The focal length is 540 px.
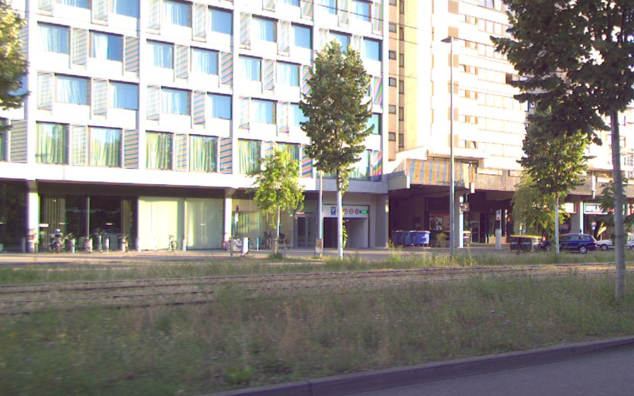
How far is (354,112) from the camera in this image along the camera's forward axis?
741 inches

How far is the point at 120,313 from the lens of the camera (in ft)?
25.6

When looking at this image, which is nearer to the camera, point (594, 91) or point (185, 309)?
point (185, 309)

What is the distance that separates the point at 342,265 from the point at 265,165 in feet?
53.9

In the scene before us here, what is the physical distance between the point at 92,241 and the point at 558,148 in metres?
29.3

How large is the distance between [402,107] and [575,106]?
48624 mm

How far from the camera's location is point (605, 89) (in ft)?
24.3

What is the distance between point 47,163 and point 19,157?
4.61 ft

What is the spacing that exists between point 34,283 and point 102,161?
82.0 ft

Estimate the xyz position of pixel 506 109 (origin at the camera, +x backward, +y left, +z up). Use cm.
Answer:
(-6161, -2261, 1020)

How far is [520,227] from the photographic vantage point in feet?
155

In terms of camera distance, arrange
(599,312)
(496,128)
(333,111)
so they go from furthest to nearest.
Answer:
(496,128) → (333,111) → (599,312)

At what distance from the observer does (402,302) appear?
26.8 ft

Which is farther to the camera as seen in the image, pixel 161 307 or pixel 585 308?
pixel 161 307

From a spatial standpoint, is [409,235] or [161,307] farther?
[409,235]

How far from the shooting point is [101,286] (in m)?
11.3

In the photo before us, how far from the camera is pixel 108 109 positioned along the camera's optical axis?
35567mm

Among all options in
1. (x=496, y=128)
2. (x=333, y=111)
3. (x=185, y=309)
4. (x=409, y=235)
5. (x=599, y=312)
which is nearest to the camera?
(x=599, y=312)

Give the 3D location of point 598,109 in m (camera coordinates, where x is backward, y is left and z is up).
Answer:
(-7.98, -4.45, 1.36)

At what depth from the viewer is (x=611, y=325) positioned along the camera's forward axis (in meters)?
6.25

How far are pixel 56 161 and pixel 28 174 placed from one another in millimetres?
1560

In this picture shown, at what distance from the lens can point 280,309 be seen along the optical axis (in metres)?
7.96

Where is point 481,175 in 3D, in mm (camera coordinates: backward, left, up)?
(-44120, -13997, 1852)
